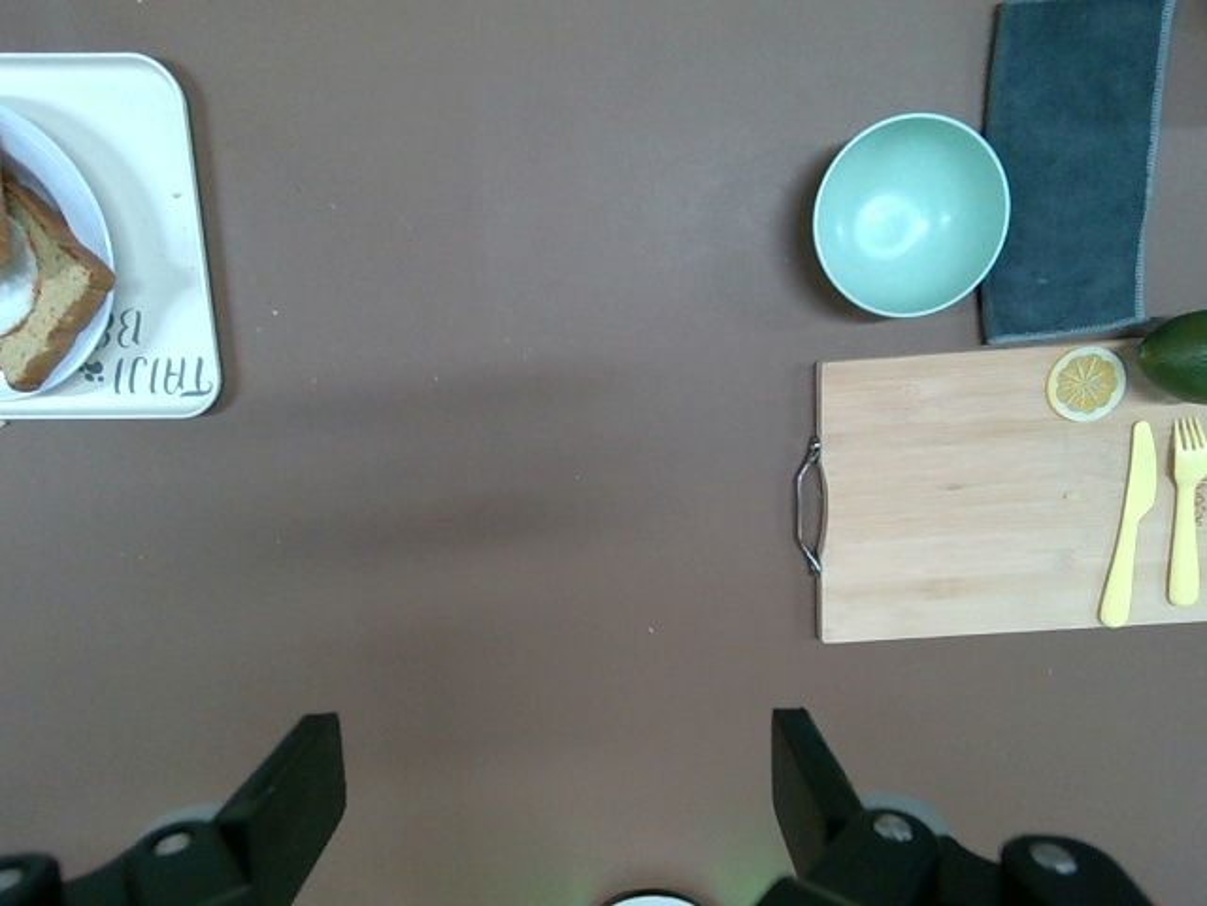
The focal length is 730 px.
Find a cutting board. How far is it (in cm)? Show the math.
Location: (974, 504)
Edges: (1006, 350), (1016, 631)
Size in pixels = √((1016 − 1006)² + (631 − 350)²) = 281 px
Actual size ≈ 23.4 cm
Depth = focal length × actual size ÷ size in pixels = 730 × 23.4 ÷ 281 = 60.8 cm
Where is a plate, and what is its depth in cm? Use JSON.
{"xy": [31, 151], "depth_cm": 53.6}
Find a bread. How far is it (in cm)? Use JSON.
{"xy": [72, 287], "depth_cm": 51.8}
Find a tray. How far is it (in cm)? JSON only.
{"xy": [115, 112], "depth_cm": 53.6}
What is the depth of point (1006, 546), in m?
0.586
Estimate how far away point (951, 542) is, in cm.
58.7
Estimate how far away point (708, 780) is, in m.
0.653
